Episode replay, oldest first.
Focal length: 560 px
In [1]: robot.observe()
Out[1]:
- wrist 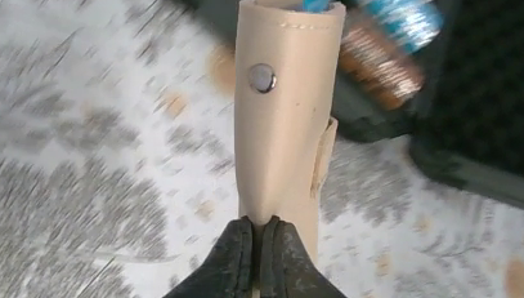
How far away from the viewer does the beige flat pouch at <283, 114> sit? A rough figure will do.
roughly 13 cm
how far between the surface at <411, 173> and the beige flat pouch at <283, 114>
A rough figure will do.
roughly 35 cm
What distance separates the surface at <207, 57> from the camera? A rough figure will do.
roughly 36 cm
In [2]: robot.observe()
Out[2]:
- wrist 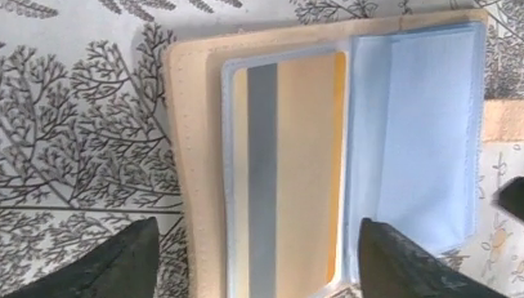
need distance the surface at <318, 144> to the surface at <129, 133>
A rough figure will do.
roughly 6 cm
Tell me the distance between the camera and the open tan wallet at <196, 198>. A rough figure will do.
roughly 15 cm
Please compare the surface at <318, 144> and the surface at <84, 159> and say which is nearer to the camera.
the surface at <84, 159>
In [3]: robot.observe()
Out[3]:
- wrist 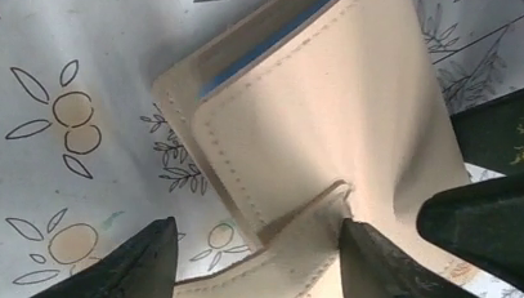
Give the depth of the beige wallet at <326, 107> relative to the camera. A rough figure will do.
roughly 14 cm
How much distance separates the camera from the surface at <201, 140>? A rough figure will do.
roughly 13 cm
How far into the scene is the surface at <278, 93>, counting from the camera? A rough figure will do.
roughly 13 cm
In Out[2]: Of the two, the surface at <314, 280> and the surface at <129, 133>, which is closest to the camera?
the surface at <129, 133>
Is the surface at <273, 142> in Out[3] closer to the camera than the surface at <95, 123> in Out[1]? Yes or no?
yes
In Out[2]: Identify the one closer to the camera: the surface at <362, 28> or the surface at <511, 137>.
the surface at <362, 28>
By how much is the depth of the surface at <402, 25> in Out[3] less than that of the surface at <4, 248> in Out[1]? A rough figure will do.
12 cm
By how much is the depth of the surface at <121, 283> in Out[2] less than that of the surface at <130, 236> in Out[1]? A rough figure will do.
20 cm
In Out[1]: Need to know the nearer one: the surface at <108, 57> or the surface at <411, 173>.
the surface at <108, 57>
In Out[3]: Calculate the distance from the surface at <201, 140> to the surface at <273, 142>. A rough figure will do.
roughly 2 cm
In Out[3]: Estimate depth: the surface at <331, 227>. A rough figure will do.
roughly 15 cm
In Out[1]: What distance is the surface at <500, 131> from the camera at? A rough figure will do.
roughly 41 cm
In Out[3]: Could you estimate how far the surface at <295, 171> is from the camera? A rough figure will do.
roughly 14 cm
